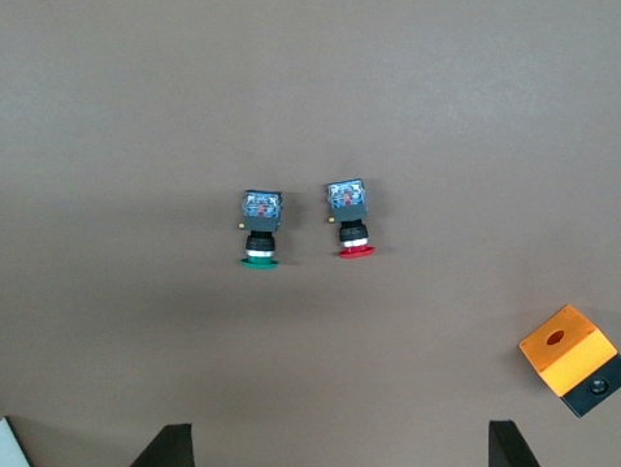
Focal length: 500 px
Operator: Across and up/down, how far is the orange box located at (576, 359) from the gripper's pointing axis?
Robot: 0.207 metres to the right / 0.083 metres down
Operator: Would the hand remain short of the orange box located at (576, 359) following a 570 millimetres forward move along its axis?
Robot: no
